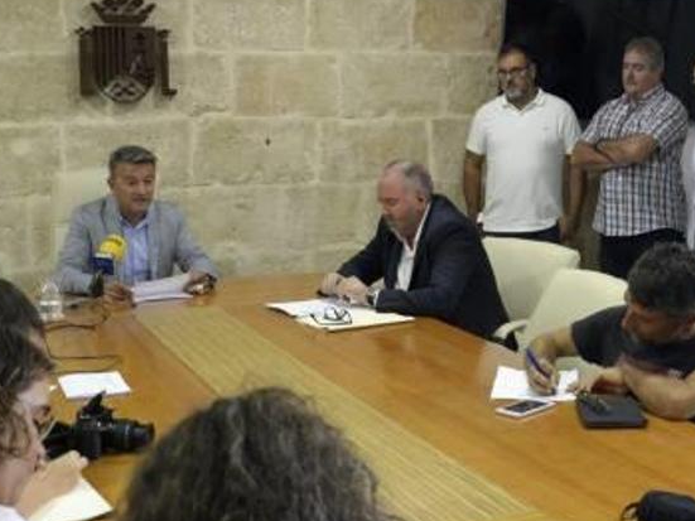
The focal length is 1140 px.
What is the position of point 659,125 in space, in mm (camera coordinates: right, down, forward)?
(1293, -561, 4661)

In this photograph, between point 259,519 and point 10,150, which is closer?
point 259,519

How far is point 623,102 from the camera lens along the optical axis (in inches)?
191

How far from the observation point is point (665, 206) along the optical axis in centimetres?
475

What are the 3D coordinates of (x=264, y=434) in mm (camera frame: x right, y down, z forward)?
(-68, 143, 937)

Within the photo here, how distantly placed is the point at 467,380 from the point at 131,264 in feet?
6.01

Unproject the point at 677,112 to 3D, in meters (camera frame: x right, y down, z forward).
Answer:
(1.39, -0.62, 4.72)

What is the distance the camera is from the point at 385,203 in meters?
3.75

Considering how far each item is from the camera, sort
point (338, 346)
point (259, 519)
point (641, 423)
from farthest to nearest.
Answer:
point (338, 346)
point (641, 423)
point (259, 519)

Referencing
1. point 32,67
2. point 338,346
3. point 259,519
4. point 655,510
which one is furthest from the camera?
point 32,67

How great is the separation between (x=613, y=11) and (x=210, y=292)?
2.60 m

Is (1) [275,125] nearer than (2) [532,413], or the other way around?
(2) [532,413]

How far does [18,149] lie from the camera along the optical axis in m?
4.67

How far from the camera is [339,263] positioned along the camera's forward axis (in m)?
5.31

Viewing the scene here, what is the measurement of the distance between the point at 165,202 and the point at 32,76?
0.74 meters

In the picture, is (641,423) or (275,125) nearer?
(641,423)

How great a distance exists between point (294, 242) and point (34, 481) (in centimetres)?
325

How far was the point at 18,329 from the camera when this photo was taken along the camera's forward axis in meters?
1.57

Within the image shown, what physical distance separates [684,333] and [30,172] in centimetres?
305

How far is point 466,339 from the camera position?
10.3 ft

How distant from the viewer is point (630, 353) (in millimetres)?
2606

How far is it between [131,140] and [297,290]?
127cm

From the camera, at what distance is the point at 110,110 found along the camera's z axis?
15.6 feet
